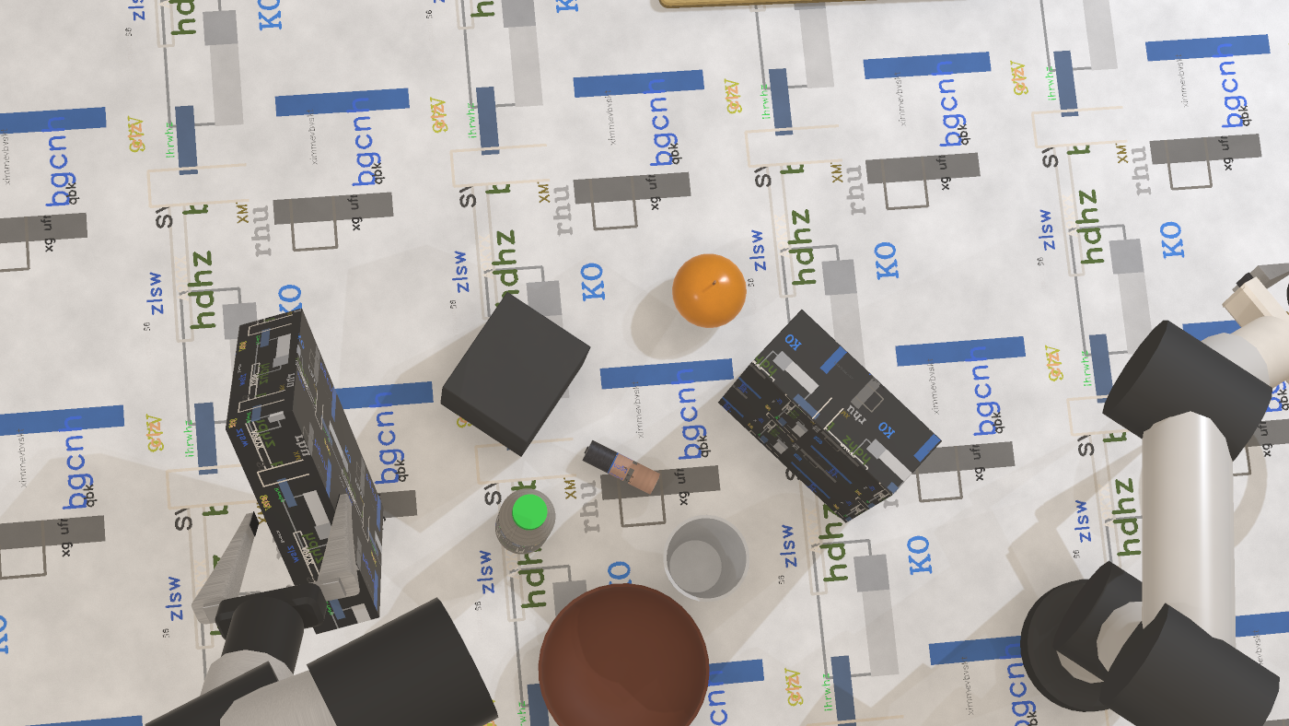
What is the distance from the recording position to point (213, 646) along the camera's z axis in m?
2.209

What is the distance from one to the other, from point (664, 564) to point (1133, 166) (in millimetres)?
615

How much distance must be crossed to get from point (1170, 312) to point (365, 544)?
805mm

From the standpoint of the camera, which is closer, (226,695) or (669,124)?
(226,695)

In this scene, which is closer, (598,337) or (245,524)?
(245,524)

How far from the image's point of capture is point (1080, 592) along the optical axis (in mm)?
2179

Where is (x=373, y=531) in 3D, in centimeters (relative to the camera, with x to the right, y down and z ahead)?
(-23.7, 14.7, 215.7)

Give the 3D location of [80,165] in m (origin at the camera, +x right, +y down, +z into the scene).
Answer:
(-0.519, -0.182, 2.271)

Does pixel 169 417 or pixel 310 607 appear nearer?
pixel 310 607

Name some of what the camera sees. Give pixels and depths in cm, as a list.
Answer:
- box (303, 458): 200.0 cm

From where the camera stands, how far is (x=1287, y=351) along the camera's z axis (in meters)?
2.041

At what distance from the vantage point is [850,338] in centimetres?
231.7

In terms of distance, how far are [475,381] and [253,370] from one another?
0.219 meters

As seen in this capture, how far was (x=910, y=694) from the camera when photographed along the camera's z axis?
7.431 ft

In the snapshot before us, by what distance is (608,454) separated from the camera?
2254 millimetres

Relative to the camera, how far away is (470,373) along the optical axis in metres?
2.178

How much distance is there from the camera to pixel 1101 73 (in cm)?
238.8

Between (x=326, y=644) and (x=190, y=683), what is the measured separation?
4.91 inches
